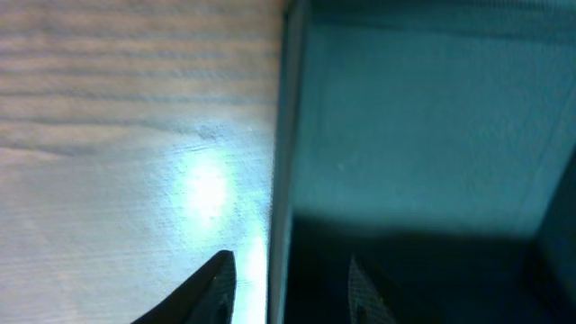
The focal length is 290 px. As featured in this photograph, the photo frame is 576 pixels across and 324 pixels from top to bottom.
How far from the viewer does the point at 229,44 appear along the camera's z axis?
16.1cm

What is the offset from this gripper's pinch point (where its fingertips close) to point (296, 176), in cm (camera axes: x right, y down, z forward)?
(0.5, -2.4, 9.7)

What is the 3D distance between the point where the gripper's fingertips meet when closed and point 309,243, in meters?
0.12

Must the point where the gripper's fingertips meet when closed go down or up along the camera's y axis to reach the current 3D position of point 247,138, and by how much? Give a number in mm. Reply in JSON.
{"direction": "up", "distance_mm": 49}

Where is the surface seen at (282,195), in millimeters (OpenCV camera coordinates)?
(-5, 22, 197)

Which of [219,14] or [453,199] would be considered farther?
[453,199]

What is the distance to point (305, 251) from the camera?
0.21 m

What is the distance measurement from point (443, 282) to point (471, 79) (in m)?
0.16

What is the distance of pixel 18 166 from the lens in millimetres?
181

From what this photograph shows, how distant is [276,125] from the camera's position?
17.9 cm

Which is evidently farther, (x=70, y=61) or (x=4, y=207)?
(x=4, y=207)

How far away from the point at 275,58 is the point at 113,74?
9.2cm

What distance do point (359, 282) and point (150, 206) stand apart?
0.16 meters

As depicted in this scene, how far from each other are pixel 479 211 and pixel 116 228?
25.7 cm

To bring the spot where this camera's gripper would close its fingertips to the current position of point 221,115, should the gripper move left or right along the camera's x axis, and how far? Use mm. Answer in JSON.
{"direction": "left", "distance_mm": 40}

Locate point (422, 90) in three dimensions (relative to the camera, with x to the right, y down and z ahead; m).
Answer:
(0.080, -0.043, 0.175)

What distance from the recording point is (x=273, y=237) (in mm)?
209

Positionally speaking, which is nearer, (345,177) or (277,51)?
(277,51)

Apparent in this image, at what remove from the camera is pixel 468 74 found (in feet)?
0.57

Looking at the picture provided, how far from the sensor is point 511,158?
0.20m

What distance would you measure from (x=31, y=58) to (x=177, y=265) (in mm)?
156

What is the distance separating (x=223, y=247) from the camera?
211 millimetres

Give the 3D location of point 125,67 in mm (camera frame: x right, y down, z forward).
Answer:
(-92, -54, 163)

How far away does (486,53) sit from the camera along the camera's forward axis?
0.17 meters
